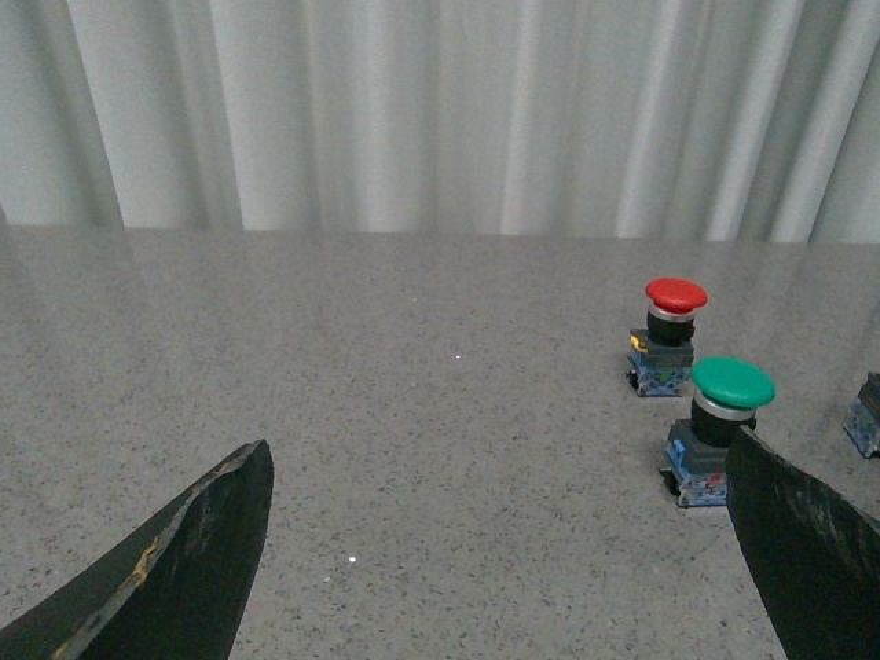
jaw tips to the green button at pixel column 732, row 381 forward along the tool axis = 5 inches
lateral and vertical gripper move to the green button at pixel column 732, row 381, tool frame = 5 inches to the right and 3 inches down
